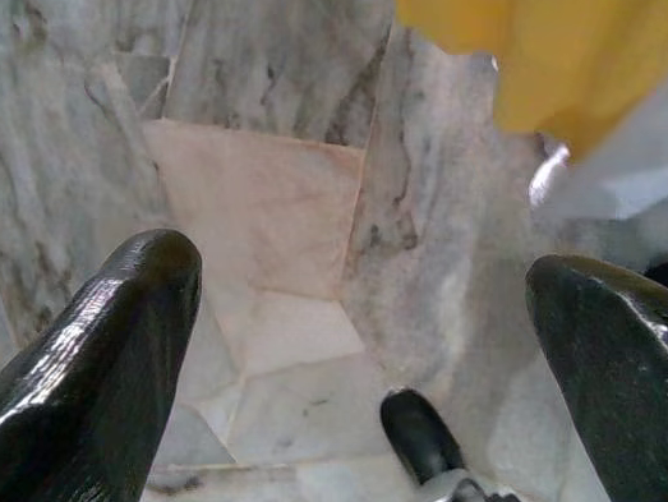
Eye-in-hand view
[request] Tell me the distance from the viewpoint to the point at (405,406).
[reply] 643 millimetres.
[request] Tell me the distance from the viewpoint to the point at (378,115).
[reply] 678 millimetres.
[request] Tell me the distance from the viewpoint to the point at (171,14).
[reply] 749 millimetres.
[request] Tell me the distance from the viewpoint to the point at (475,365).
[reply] 641 millimetres.
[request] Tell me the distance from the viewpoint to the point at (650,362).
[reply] 67 millimetres.
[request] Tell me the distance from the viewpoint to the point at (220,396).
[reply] 702 millimetres.
